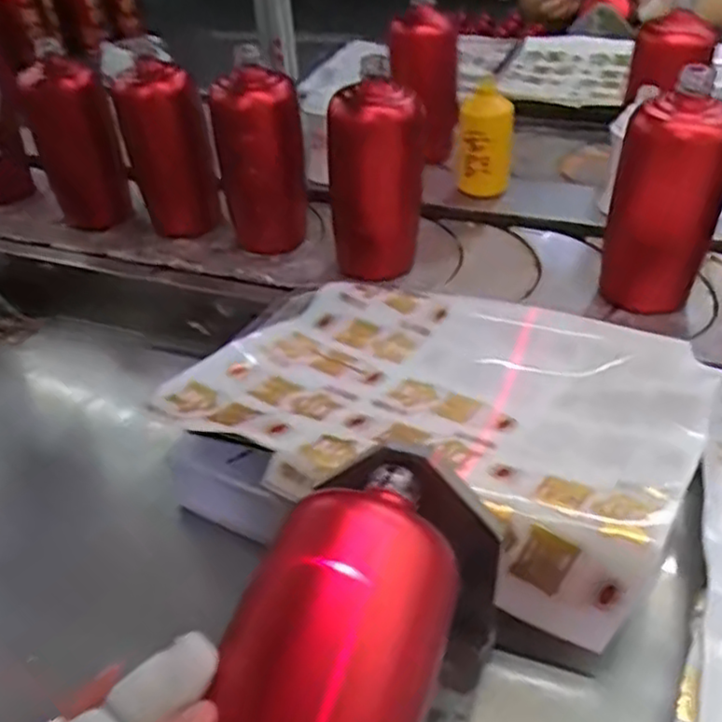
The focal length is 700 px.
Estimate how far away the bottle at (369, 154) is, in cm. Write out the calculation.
Opposite edges: (375, 55), (375, 282)
Real size ≈ 20.3 cm
Apparent size = 282 - 55 = 227 px
Distance from the camera = focal length × real size / apparent size = 700 × 20.3 / 227 = 62.6 cm
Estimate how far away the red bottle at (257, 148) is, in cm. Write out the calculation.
Opposite edges: (245, 43), (276, 253)
Real size ≈ 20.4 cm
Apparent size = √((276 - 245)² + (253 - 43)²) = 212 px
Distance from the camera = focal length × real size / apparent size = 700 × 20.4 / 212 = 67.4 cm
